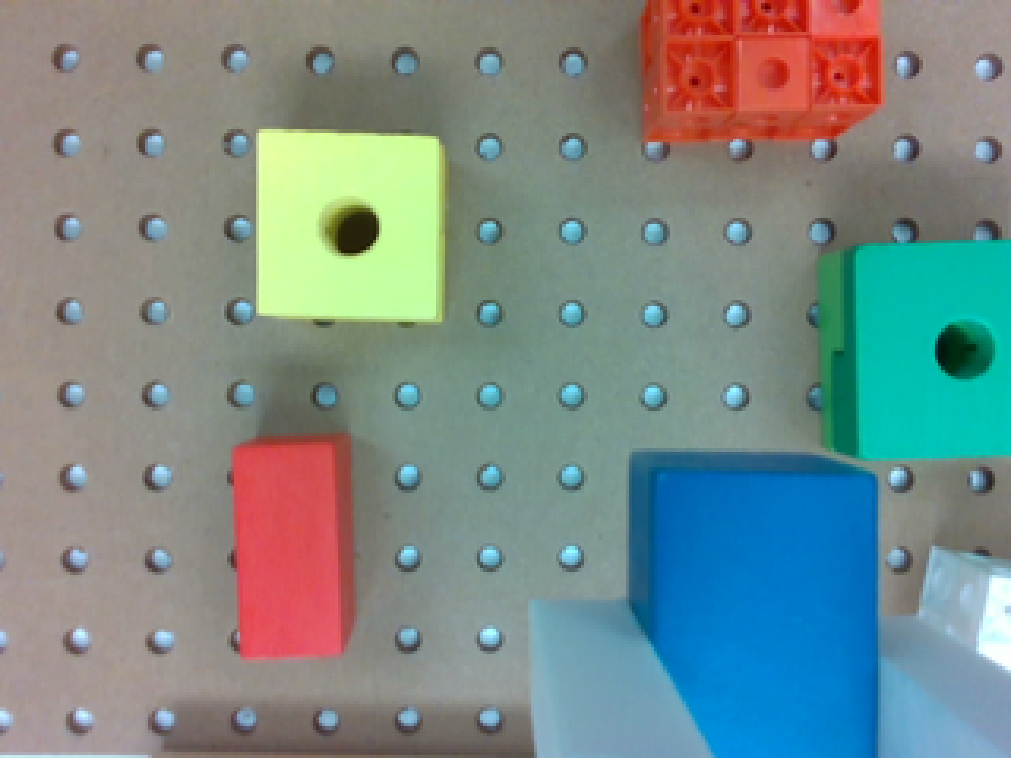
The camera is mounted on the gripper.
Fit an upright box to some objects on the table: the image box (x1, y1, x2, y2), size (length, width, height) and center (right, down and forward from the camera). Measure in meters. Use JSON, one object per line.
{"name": "red rectangular block", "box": [645, 38, 736, 142], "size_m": [0.022, 0.021, 0.039], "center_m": [0.050, -0.080, 0.276]}
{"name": "red rectangular block", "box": [234, 436, 354, 660], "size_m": [0.060, 0.030, 0.031], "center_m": [-0.059, 0.046, 0.283]}
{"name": "yellow block", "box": [256, 129, 445, 322], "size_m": [0.051, 0.050, 0.032], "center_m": [-0.042, -0.042, 0.280]}

